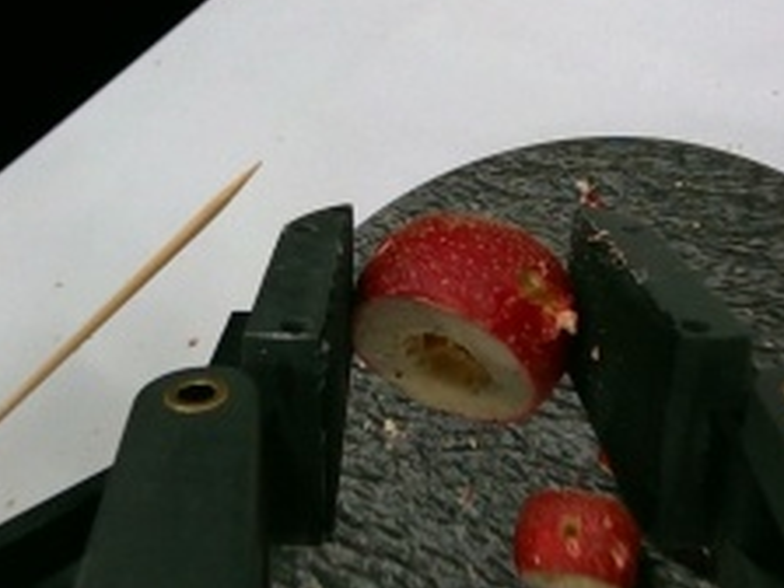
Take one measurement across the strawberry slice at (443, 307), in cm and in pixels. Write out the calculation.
Physical span ~ 2.5 cm
Opposite edges: (358, 284), (567, 341)
Span in pixels = sqrt((567 - 358)**2 + (341 - 284)**2) = 217 px
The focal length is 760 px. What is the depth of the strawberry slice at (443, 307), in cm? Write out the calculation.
Distance from the camera = focal length * physical span / span in pixels = 760 * 2.5 / 217 = 8.8 cm
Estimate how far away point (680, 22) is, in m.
0.330
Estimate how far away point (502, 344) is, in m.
0.082
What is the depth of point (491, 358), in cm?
8.5
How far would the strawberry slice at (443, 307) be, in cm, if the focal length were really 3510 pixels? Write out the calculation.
Distance from the camera = focal length * physical span / span in pixels = 3510 * 2.5 / 217 = 40.4 cm
